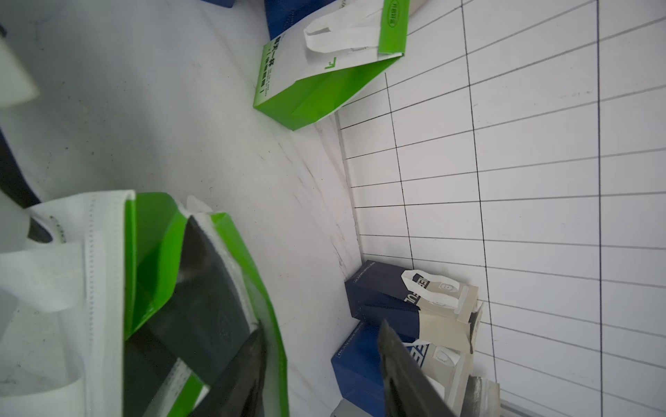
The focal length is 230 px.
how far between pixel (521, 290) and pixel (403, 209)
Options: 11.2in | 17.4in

11.2in

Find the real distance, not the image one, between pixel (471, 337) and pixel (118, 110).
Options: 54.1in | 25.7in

25.7in

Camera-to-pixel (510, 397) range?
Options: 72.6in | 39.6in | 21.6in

21.6in

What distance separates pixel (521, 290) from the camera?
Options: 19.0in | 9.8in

19.0in

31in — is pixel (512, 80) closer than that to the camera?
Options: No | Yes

Yes

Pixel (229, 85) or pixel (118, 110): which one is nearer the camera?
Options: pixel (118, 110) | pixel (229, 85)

pixel (118, 110)

